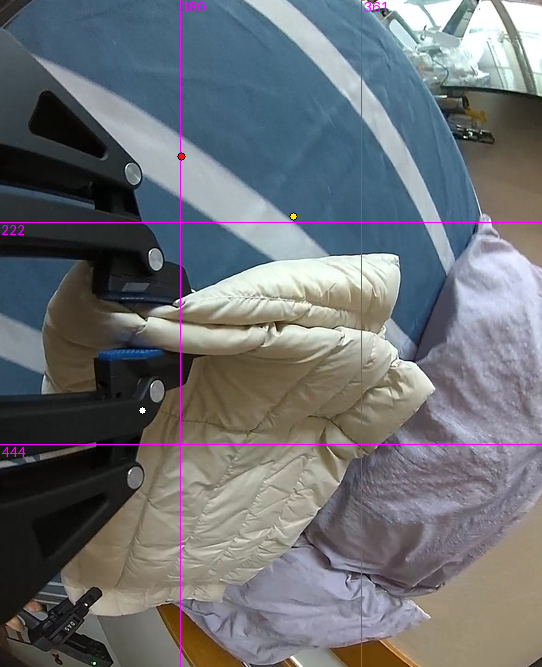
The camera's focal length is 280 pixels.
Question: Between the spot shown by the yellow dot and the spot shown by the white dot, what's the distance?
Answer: approximately 14.6 centimeters

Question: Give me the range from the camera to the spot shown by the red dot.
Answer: approximately 11.8 centimeters

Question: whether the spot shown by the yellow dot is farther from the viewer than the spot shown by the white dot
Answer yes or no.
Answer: yes

